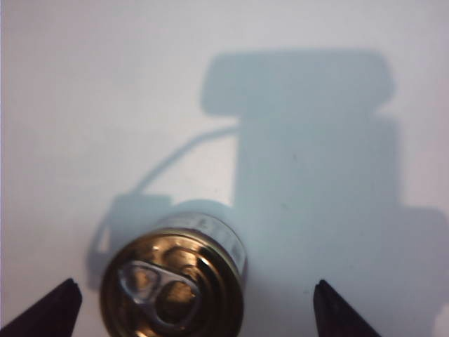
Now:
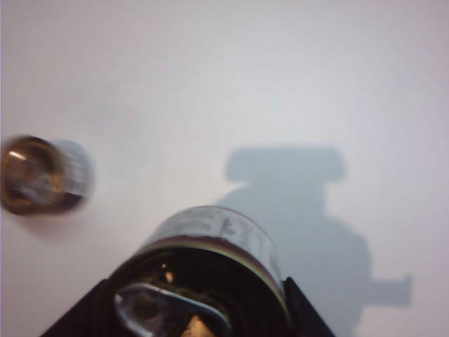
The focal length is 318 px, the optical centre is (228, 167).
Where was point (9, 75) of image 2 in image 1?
out of view
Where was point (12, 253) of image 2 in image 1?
out of view
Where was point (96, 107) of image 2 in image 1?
out of view
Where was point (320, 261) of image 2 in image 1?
[124, 77]
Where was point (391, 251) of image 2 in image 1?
[214, 28]
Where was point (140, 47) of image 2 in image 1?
out of view
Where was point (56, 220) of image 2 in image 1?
out of view
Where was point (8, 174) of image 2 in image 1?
out of view
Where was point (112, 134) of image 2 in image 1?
out of view
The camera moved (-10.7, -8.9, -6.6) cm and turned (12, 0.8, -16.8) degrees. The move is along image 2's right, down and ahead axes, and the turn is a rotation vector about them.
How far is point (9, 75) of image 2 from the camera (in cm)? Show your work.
Same point in image 1: out of view, so can't triangulate
Depth by eye: about 27.5 cm
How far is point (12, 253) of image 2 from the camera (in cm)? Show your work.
Same point in image 1: out of view, so can't triangulate
Depth by eye: about 25.2 cm
